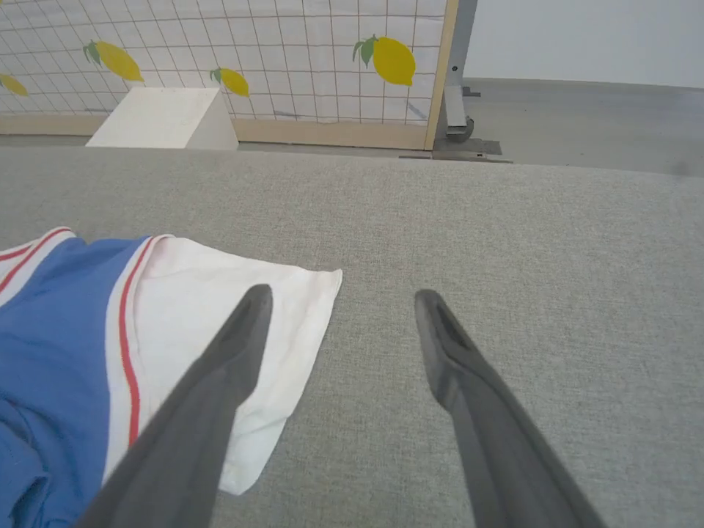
the point at column 462, row 59 to the point at column 505, row 349 depth separation = 61.2cm.
depth at the point at column 493, row 276 = 23.0cm.
the point at column 457, row 306 distance from lens = 21.7cm.
depth reading for the point at column 650, row 188 = 28.5cm.
the point at column 493, row 276 / the point at column 462, row 59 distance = 76.3cm.
